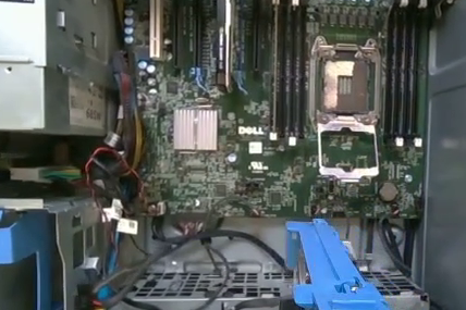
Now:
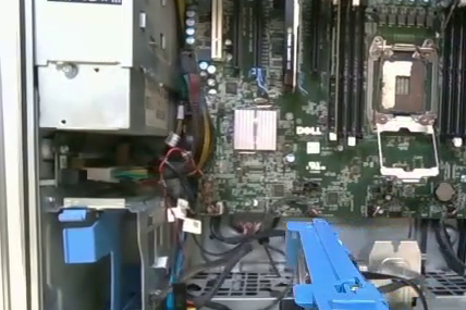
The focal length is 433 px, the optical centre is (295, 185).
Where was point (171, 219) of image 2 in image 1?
[104, 219]
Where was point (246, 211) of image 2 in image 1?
[188, 211]
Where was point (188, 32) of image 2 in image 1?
[127, 31]
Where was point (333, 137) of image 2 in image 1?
[273, 137]
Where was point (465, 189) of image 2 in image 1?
[409, 189]
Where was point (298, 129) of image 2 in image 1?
[240, 129]
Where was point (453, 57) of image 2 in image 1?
[396, 56]
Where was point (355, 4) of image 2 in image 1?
[295, 4]
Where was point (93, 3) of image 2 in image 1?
[3, 1]
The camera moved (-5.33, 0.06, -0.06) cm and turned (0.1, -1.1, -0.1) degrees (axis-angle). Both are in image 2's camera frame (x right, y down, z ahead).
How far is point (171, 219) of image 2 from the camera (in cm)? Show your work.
Same point in image 1: (104, 219)
Lens distortion: small
With the camera's turn undone = (104, 219) rotated by (-0.1, 1.1, 0.1) degrees = (114, 219)
Parallax in x = 114 − 171 = -57 px
Pixels from centre = 114 − 295 = -181 px
Depth = (focal length × move right − pixels from centre × move ahead) / parallax = (433 × (-5.33) − (-181) × (-0.06)) / (-57) = (-2307.89 − 10.86) / (-57) = -2318.75 / (-57) = 40.7 cm
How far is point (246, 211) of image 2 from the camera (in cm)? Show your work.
Same point in image 1: (188, 211)
Lens distortion: small
With the camera's turn undone = (188, 211) rotated by (-0.1, 1.1, 0.1) degrees = (197, 211)
Parallax in x = 197 − 246 = -49 px
Pixels from centre = 197 − 295 = -98 px
Depth = (focal length × move right − pixels from centre × move ahead) / parallax = (433 × (-5.33) − (-98) × (-0.06)) / (-49) = (-2307.89 − 5.88) / (-49) = -2313.77 / (-49) = 47.2 cm
